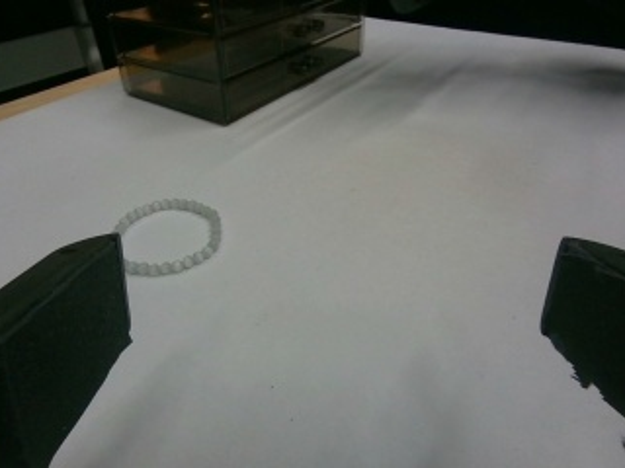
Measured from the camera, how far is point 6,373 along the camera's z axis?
0.054 metres

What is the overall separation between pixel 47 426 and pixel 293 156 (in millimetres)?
261

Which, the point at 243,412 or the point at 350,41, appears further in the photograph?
the point at 350,41

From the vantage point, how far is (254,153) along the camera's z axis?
310 mm

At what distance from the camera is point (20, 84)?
55.85 inches

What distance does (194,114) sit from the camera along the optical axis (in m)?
0.360

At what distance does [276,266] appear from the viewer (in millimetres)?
216

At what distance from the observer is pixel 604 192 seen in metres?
0.275

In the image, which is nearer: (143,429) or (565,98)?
(143,429)

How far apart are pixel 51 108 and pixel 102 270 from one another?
0.380m

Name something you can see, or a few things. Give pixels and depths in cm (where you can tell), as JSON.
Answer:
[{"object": "drawer box", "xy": [237, 47], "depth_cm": 32.4}, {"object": "bracelet", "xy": [172, 234]}]

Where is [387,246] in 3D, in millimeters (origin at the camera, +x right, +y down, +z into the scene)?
(40, 7, 229)

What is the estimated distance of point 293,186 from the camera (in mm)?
275

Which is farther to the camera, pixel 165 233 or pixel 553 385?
pixel 165 233

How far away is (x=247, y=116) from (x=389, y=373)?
261 millimetres

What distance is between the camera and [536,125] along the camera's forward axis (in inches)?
13.75

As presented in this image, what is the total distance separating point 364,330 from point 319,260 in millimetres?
49

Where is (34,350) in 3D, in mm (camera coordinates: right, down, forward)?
(-40, 17, 59)
